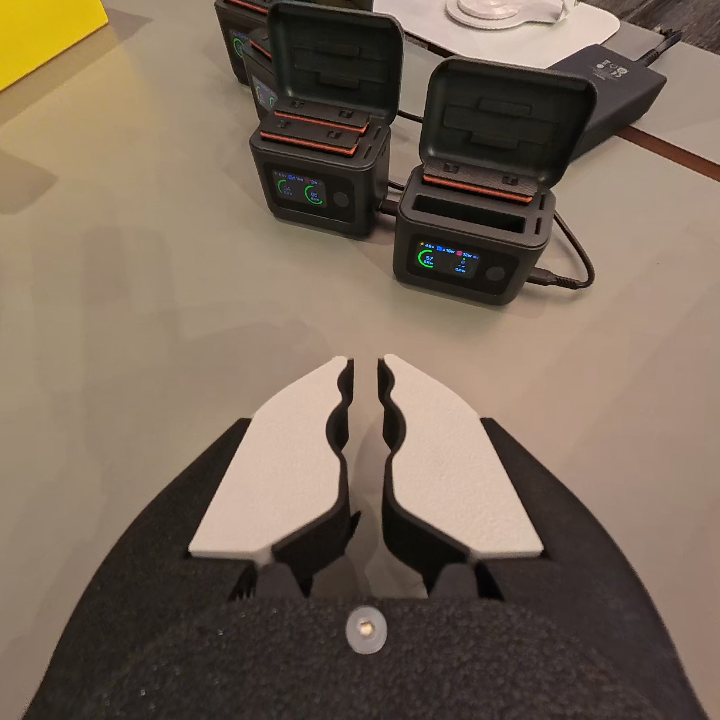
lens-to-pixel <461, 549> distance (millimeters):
61
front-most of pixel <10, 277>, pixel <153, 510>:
pixel <153, 510>
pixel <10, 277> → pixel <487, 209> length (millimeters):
290
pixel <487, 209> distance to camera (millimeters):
181
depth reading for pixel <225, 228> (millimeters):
248
